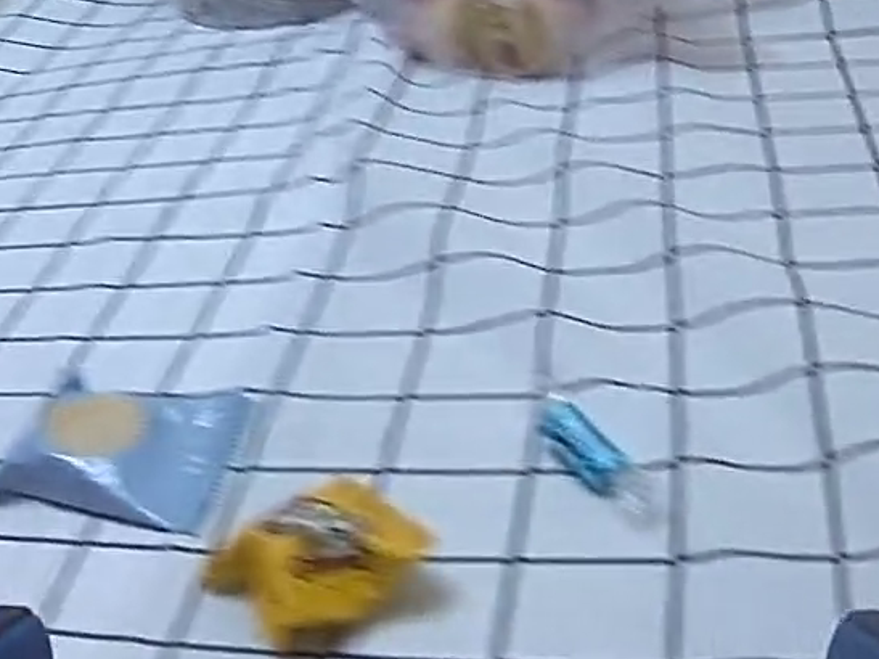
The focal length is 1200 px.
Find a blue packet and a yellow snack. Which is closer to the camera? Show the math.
Blue packet: at (108, 454), depth ≈ 39.1 cm
Yellow snack: at (330, 555), depth ≈ 32.6 cm
Compare the depths: 32.6 < 39.1
Closer to the camera: yellow snack
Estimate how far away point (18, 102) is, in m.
0.720
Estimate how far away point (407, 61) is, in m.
0.654
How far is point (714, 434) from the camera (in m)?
0.374
